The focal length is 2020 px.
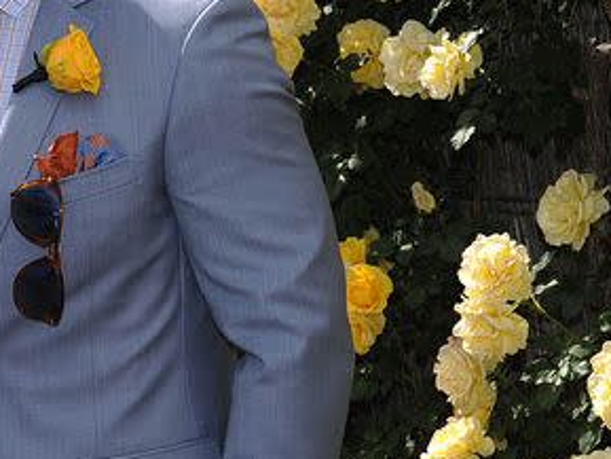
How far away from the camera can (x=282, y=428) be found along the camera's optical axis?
86.6 inches

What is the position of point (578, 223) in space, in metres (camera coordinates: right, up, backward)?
(0.41, 0.01, -3.17)

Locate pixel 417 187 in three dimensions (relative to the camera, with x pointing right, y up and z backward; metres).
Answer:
(0.18, 0.07, -3.42)

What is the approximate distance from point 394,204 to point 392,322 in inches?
8.0

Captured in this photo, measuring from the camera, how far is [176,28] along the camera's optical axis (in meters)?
2.30

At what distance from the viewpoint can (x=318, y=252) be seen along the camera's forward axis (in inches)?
87.6

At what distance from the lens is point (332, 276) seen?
7.38ft

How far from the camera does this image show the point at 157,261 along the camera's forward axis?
2316mm

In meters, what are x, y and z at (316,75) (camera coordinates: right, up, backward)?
(0.02, 0.26, -3.51)

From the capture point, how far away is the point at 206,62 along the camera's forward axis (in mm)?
2272

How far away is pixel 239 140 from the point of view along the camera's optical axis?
2246mm

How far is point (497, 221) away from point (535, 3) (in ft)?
1.23

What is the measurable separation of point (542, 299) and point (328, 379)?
1.08m

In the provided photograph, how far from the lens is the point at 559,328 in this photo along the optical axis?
317 centimetres

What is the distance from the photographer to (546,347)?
3219mm
